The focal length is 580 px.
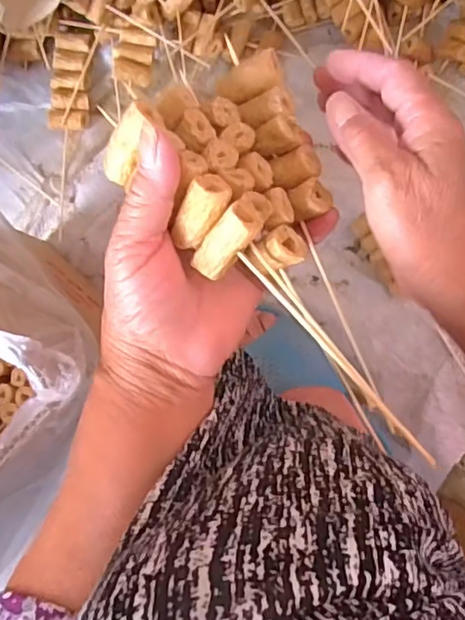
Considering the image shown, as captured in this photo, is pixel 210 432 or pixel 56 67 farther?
pixel 56 67

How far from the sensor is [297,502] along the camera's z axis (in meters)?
0.202

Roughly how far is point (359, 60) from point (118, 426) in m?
0.225

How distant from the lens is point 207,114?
301mm

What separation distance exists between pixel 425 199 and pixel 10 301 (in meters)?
0.220

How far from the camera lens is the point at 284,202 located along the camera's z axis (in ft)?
0.985

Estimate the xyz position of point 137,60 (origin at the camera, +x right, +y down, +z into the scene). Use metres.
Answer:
(-0.093, -0.246, 0.585)

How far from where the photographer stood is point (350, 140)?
290mm

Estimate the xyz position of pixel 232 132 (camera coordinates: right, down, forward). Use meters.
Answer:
(0.000, -0.091, 0.300)

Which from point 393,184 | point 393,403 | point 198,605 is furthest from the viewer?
point 393,403

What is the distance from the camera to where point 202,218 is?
27.3 cm

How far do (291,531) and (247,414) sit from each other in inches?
6.67

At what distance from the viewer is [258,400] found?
0.377m

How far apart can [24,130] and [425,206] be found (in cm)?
50.7

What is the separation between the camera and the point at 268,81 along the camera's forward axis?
1.020 ft

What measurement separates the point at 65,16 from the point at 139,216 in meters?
0.453

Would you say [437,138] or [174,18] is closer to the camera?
[437,138]

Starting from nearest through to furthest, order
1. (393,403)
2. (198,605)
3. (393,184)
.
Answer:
(198,605)
(393,184)
(393,403)

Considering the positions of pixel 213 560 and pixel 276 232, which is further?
pixel 276 232

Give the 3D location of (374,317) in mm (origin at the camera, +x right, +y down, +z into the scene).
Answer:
(142, 7, 576)

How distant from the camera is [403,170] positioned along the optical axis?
0.893ft

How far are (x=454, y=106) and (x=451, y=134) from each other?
1.211 feet

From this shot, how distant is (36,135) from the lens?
2.086ft
